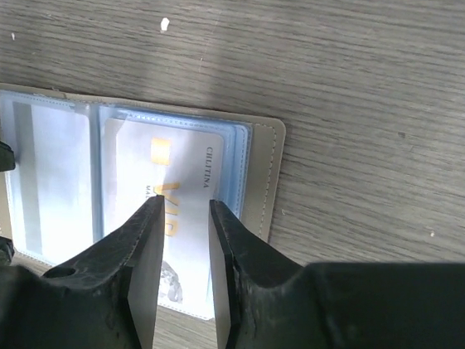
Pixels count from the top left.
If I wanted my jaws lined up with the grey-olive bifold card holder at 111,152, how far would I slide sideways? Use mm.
32 mm left.
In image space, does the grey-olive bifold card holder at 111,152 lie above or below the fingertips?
Above.
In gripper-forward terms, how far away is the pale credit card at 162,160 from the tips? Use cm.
1.5 cm.
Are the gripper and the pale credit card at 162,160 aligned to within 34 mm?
Yes.
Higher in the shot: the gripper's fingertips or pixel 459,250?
The gripper's fingertips.
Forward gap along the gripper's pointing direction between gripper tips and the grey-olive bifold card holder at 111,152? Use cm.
2.4 cm.
